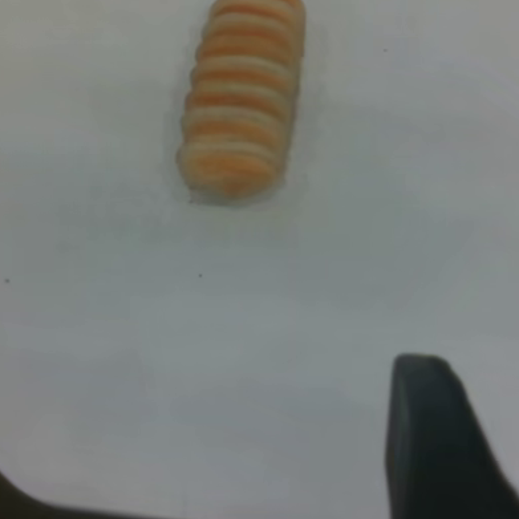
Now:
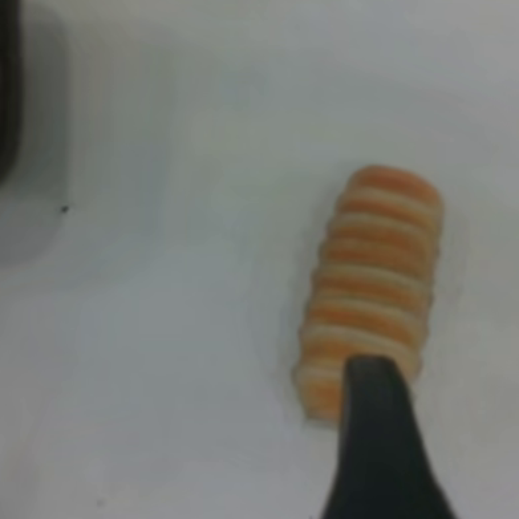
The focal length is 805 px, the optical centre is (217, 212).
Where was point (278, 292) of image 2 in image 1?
[163, 98]
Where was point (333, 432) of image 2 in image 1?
[217, 205]
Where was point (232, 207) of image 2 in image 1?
[117, 28]
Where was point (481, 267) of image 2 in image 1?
[342, 68]
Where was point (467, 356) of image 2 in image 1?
[332, 140]
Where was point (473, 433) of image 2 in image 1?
[338, 200]
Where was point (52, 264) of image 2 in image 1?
out of view
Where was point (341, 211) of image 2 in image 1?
[215, 15]
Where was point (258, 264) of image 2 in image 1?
[143, 75]
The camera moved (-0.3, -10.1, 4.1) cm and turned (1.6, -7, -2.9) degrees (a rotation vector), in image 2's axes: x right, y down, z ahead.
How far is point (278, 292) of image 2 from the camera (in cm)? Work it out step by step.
Same point in image 1: (163, 98)
Lens distortion: small
Corrected for the turn = (163, 98) rotated by (-1.6, 7, 2.9) degrees = (267, 121)
Parallax in y = 121 - 292 = -171 px
Pixels from centre = 121 - 212 = -91 px
Depth = (focal length * move down - pixels from centre * move ahead) / parallax = (805 * (-10.1) - (-91) * 4.1) / (-171) = (-8130.5 - (-373.1)) / (-171) = -7757.4 / (-171) = 45.4 cm
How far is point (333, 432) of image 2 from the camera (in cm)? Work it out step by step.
Same point in image 1: (217, 205)
Lens distortion: small
Corrected for the turn = (217, 205) rotated by (-1.6, 7, 2.9) degrees = (316, 230)
Parallax in y = 230 - 432 = -202 px
Pixels from centre = 230 - 212 = 18 px
Depth = (focal length * move down - pixels from centre * move ahead) / parallax = (805 * (-10.1) - 18 * 4.1) / (-202) = (-8130.5 - 73.8) / (-202) = -8204.3 / (-202) = 40.6 cm
